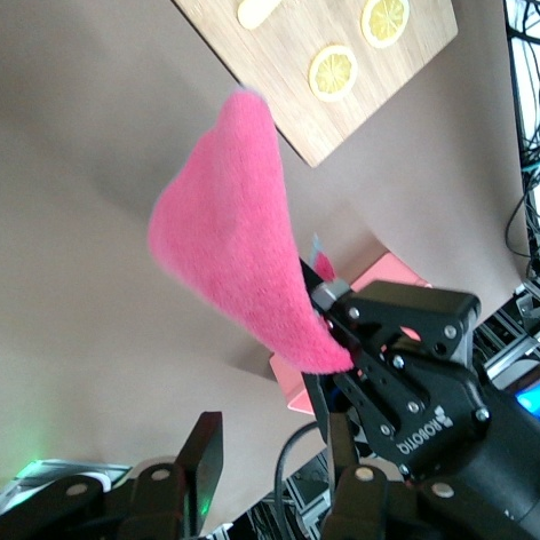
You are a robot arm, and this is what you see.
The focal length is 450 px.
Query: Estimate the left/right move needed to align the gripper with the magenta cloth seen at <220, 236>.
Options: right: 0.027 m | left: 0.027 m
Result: left: 0.027 m
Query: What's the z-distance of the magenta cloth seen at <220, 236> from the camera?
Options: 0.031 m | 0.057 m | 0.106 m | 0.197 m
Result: 0.197 m
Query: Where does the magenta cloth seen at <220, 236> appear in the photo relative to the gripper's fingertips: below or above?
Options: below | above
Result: above
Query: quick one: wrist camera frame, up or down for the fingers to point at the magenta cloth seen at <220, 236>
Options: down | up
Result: up
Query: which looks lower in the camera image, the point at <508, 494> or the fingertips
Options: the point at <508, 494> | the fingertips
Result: the point at <508, 494>
